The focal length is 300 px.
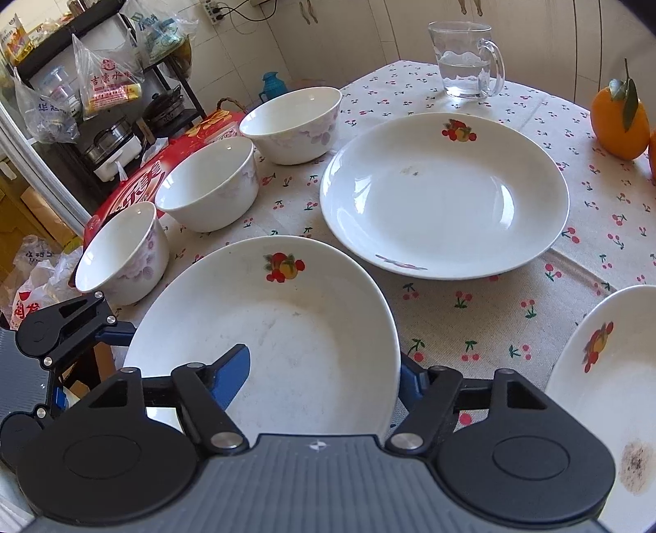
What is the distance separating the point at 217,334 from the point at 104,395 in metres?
0.115

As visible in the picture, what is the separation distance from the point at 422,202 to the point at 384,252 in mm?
64

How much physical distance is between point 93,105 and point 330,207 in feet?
3.887

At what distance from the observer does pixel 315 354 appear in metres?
0.162

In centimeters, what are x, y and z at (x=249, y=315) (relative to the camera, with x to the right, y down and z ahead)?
(-4.2, 2.1, 18.5)

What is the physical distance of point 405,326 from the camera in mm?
172

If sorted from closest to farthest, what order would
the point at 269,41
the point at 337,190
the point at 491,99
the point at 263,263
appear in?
the point at 263,263 < the point at 337,190 < the point at 491,99 < the point at 269,41

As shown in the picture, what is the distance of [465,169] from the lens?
0.229 m

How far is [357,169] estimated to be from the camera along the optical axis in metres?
0.238

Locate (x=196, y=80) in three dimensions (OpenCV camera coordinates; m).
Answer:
(-0.654, -1.085, 1.292)

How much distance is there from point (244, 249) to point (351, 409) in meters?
0.111

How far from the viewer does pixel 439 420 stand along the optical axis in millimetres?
63

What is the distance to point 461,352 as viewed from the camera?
0.152 m

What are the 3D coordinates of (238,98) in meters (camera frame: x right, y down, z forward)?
(-0.450, -1.048, 1.483)

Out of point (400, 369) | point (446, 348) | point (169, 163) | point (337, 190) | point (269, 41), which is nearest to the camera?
point (400, 369)

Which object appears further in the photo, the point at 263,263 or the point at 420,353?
the point at 263,263

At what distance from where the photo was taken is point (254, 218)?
275 millimetres

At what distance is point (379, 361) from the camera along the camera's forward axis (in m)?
0.126

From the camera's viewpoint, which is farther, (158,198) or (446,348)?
(158,198)

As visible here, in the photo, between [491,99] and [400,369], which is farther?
[491,99]

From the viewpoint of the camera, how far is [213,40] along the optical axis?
119.3 cm

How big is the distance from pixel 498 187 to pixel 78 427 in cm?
27.9

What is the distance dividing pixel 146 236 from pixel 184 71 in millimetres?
1219
